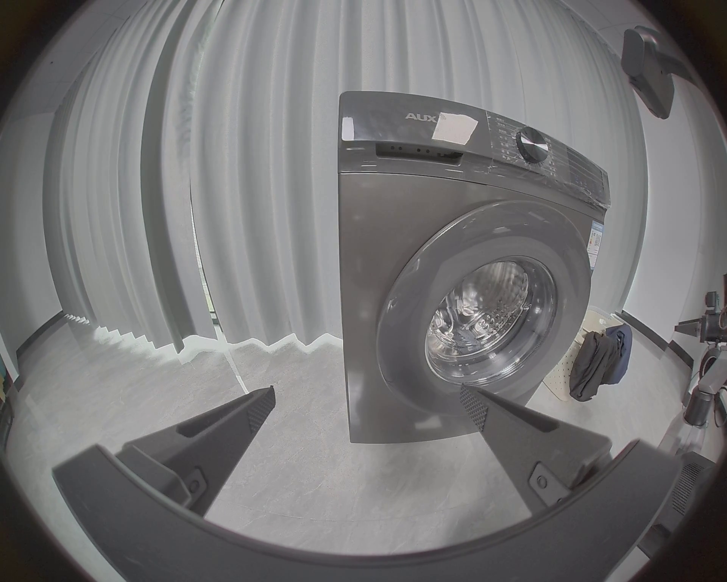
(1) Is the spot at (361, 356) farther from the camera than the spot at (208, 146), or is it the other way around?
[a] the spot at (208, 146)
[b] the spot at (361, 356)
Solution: a
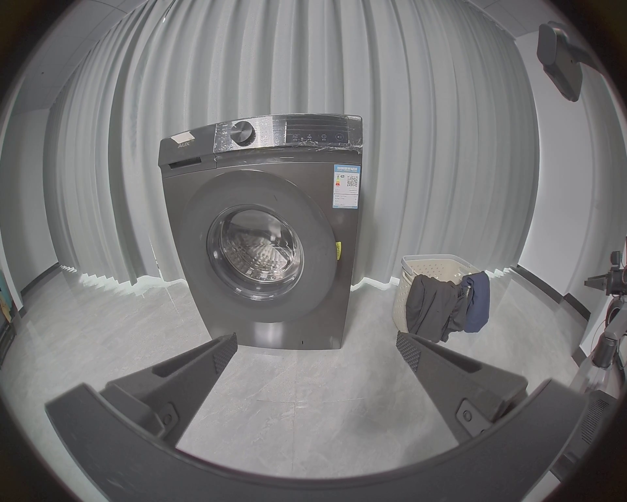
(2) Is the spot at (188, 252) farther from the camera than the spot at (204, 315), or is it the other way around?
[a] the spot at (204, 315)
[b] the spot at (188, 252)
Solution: a
